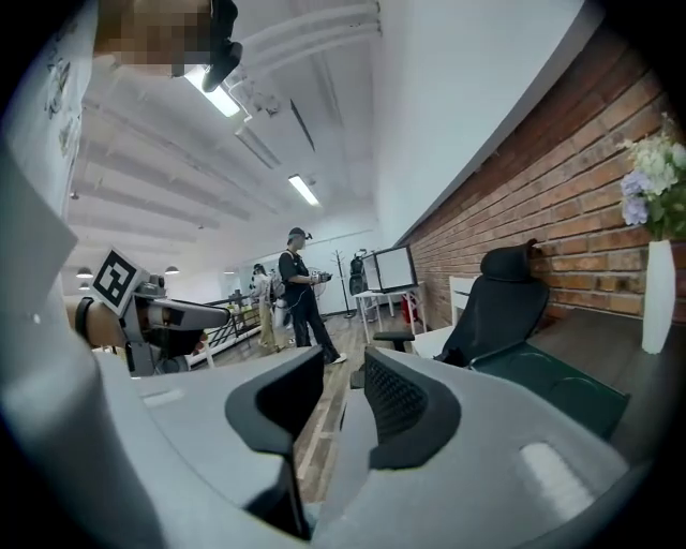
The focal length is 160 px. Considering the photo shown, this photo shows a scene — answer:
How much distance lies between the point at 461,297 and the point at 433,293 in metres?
0.643

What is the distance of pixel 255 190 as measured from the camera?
2.964 metres

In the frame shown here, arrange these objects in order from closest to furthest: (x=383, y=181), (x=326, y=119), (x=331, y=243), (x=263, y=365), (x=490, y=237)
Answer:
1. (x=263, y=365)
2. (x=490, y=237)
3. (x=326, y=119)
4. (x=383, y=181)
5. (x=331, y=243)

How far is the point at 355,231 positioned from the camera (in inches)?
147.66

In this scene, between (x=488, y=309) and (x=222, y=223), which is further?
(x=222, y=223)

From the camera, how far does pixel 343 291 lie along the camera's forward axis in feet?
12.039

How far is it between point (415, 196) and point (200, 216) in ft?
15.302

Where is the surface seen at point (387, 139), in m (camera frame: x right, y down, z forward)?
(0.480, -1.366, 1.476)

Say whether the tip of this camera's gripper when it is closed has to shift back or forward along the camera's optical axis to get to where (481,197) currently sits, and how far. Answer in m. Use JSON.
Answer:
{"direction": "forward", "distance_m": 0.560}

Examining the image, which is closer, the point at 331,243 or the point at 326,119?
the point at 326,119

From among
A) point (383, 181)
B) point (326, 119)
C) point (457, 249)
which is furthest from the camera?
point (383, 181)

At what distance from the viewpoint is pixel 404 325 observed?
2333 mm

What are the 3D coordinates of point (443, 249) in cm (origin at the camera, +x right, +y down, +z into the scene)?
(84.7, -14.0, 124.9)

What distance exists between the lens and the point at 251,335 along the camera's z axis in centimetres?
311.0

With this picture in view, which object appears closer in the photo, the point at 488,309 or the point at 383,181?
the point at 488,309

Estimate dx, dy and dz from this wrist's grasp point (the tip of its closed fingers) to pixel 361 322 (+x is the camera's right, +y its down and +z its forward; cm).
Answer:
(36.0, 102.3, 288.9)

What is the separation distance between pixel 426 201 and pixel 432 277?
2.758ft

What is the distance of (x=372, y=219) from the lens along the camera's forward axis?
3701 mm

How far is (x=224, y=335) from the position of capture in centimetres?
265.1

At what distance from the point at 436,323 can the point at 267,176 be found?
348.7 centimetres

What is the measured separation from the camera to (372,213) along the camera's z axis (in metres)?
3.706

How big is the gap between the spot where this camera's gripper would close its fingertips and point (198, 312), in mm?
188

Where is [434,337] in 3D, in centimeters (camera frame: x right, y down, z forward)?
(66.2, 51.8, 103.4)

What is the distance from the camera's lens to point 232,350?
2448 mm

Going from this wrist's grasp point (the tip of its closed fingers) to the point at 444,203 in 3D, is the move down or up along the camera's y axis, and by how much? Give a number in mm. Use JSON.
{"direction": "up", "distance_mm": 523}

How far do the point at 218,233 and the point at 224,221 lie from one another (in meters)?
0.465

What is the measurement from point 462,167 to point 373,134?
1912 mm
